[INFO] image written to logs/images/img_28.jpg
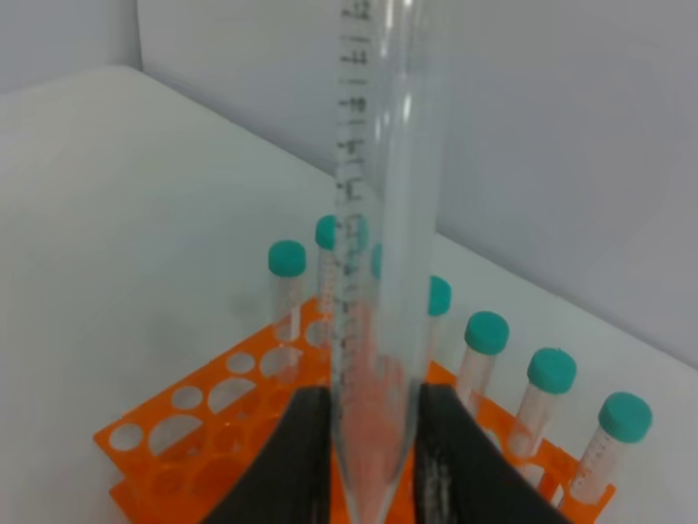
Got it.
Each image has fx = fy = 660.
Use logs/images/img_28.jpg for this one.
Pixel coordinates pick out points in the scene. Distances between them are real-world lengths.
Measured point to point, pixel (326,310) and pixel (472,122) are 202mm apart.
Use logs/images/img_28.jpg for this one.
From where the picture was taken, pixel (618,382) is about 473mm away.
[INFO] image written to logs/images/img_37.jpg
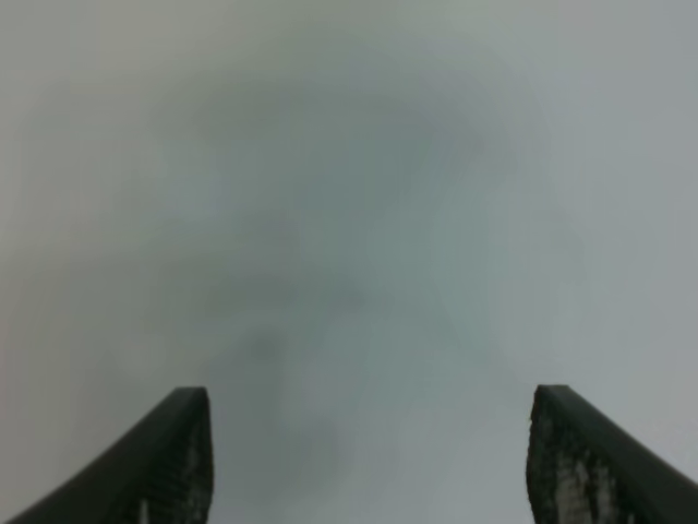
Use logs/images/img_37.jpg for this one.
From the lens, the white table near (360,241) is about 316mm away.
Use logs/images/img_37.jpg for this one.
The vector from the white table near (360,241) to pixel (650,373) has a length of 143mm.
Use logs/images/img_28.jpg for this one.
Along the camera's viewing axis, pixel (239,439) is 375mm out.
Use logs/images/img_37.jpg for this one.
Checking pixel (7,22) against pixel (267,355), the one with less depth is pixel (267,355).
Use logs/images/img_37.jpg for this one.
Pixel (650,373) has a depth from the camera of 298mm.
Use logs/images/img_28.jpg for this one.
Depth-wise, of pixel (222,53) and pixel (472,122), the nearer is pixel (472,122).
